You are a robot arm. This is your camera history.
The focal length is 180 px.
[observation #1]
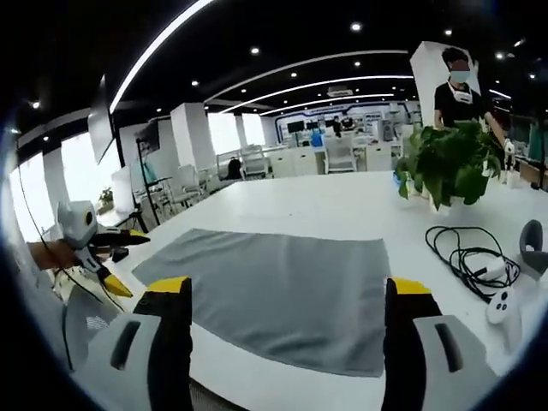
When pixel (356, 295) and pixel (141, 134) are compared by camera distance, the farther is pixel (141, 134).
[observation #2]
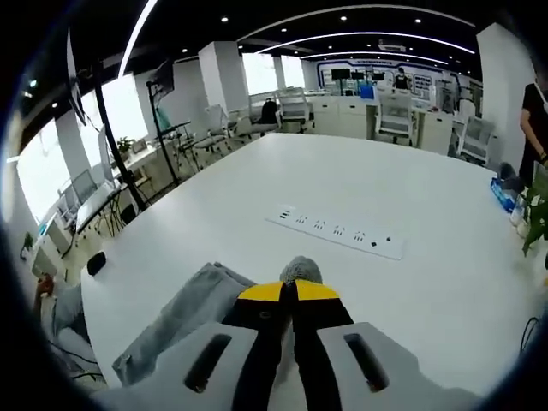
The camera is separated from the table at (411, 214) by 33 centimeters.
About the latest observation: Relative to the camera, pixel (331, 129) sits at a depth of 245 centimeters.
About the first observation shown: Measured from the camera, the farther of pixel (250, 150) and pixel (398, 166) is pixel (250, 150).
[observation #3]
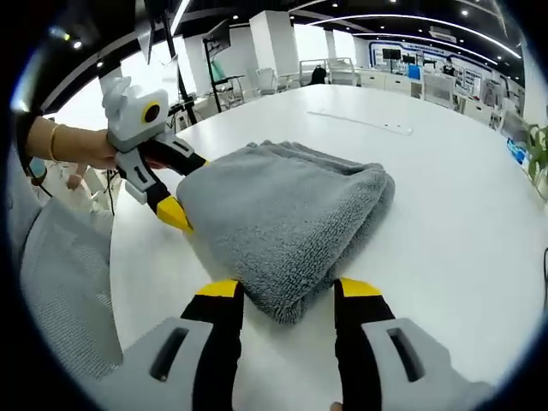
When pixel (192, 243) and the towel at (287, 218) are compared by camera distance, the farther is pixel (192, 243).
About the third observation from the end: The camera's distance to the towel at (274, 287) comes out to 34 centimeters.
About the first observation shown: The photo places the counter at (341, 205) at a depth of 66 centimeters.
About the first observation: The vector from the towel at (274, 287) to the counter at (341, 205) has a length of 43 centimeters.
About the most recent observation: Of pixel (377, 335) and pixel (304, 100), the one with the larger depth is pixel (304, 100).
